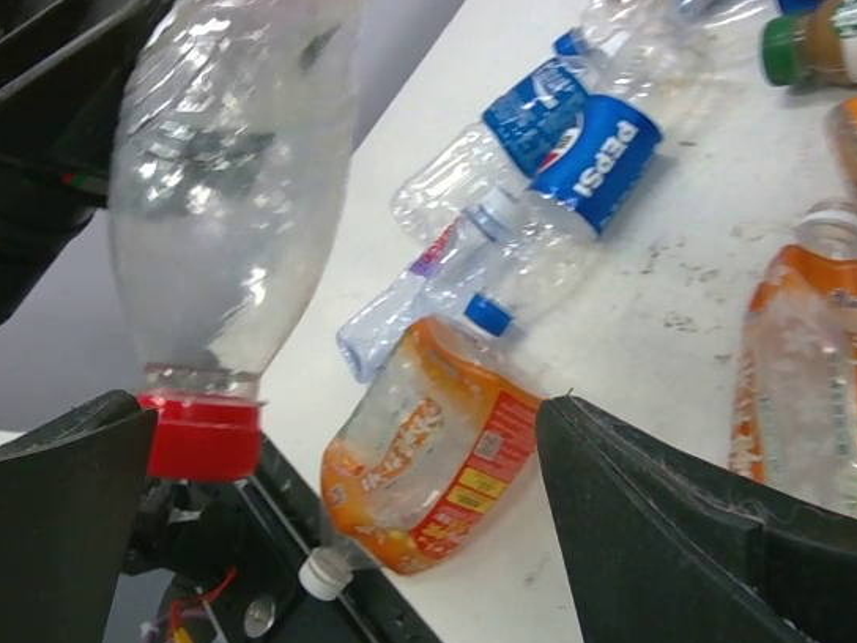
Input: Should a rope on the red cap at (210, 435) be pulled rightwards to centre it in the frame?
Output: yes
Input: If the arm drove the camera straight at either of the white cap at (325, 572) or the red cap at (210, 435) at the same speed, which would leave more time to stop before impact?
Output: the white cap
